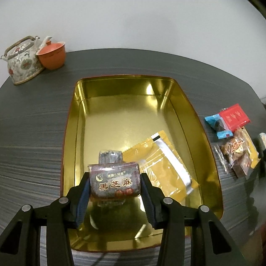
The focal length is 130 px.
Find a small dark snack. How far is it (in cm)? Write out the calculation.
Pixel: (110, 157)
Edge pixels: (98, 157), (122, 155)
Apparent size = √((122 - 98)² + (157 - 155)²) = 24 px
True size ≈ 2.6 cm
Depth = focal length × true size / apparent size = 130 × 2.6 / 24 = 14.1 cm
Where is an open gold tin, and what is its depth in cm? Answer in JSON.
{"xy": [80, 125], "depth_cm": 20.2}
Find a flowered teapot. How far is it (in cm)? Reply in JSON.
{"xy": [23, 61], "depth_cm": 24.1}
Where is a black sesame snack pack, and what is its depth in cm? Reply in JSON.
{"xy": [114, 181], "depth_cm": 10.6}
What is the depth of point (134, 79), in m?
0.204
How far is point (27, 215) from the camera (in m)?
0.055
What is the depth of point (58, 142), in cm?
19.4
